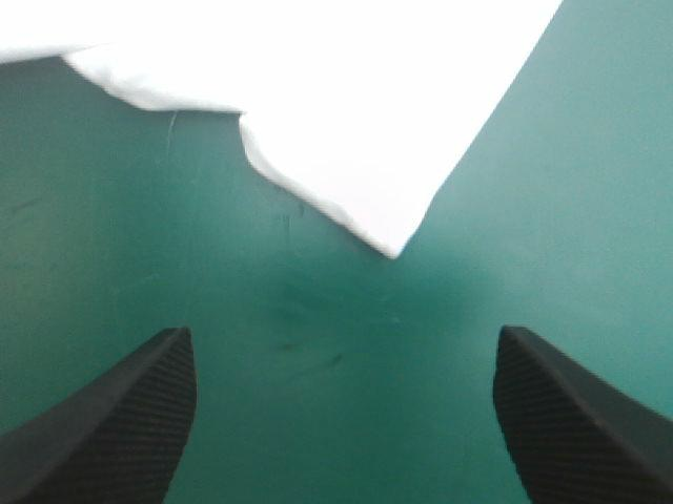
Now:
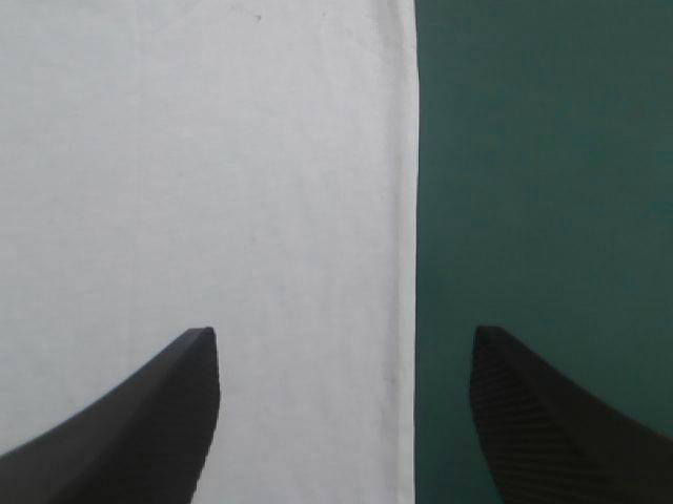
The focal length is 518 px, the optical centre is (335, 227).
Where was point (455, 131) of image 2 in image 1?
out of view
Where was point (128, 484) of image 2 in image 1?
on the gripper
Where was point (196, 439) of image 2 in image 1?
on the gripper
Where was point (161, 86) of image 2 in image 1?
out of view
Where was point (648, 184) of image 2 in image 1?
out of view
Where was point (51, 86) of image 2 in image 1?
out of view
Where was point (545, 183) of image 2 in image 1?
out of view
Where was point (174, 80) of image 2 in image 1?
out of view
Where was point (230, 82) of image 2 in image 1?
out of view
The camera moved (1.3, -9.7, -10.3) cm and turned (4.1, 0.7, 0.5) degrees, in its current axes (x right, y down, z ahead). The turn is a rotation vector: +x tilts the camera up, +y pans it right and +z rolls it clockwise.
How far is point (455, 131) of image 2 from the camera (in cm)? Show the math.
Match in image 1: out of view, so can't triangulate
Depth by eye ≈ 29.2 cm
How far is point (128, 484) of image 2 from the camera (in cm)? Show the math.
Match in image 1: it moves with the camera, so can't triangulate
Depth by eye ≈ 7.5 cm
